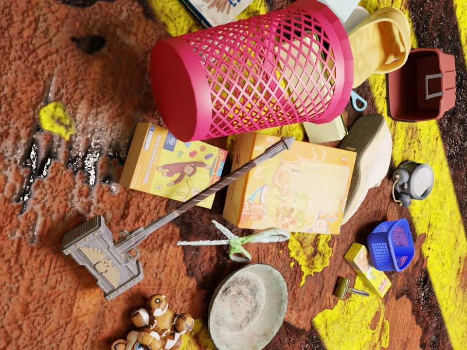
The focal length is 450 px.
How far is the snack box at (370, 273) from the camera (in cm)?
94.9
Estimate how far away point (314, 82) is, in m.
0.725
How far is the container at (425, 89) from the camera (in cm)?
89.8
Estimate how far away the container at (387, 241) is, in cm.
93.5
